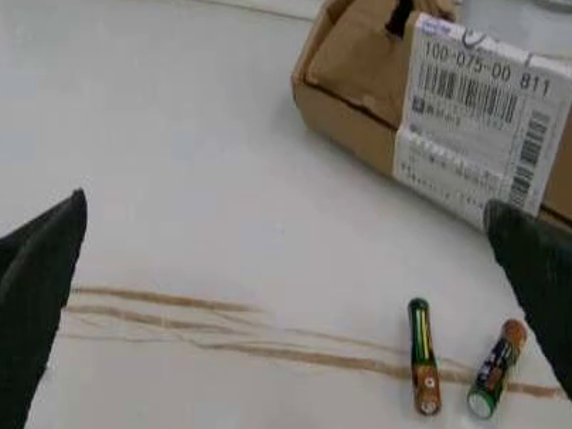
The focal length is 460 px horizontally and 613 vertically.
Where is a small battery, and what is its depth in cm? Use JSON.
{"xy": [486, 392], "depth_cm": 18.3}
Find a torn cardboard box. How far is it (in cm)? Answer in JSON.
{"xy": [458, 113], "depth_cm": 23.2}
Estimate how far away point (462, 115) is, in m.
0.230
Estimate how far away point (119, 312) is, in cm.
21.8
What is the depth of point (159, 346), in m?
0.207
